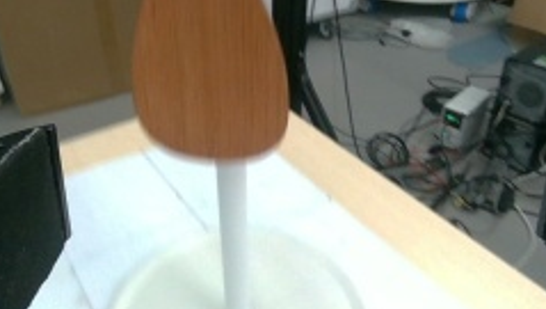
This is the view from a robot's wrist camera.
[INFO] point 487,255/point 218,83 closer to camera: Point 218,83.
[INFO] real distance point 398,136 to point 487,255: 140.9 centimeters.
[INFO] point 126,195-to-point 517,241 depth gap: 91.7 centimeters.
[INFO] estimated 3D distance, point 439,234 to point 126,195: 32.5 centimeters.
